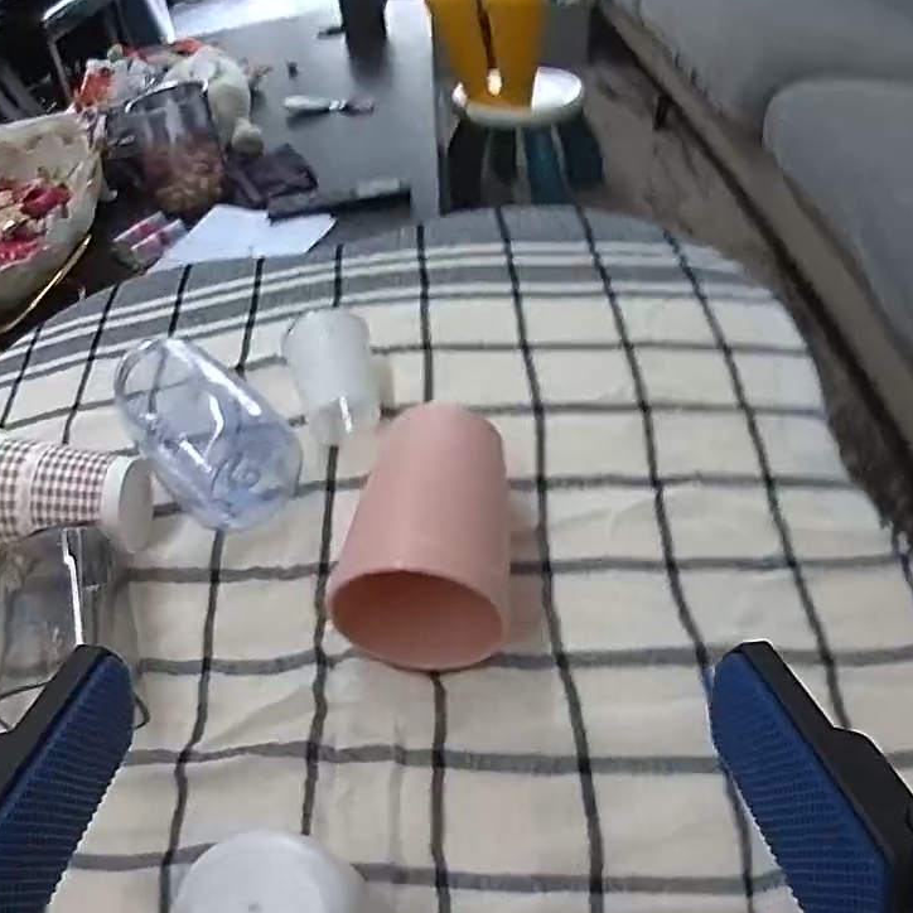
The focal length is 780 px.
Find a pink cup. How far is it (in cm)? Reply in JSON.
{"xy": [426, 541], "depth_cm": 29.3}
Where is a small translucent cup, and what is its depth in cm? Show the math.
Position in the image: (332, 362)
Edge pixels: (319, 309), (361, 438)
Span in pixels = √((361 - 319)² + (438 - 309)²) = 136 px
True span ≈ 7.7 cm
Depth = focal length × true span / span in pixels = 780 × 7.7 / 136 = 44.2 cm
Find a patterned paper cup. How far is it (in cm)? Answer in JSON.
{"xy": [52, 491], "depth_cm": 35.9}
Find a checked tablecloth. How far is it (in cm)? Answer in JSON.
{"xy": [663, 835], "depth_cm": 26.1}
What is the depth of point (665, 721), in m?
0.295
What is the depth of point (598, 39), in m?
2.145
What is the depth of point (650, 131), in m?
1.741
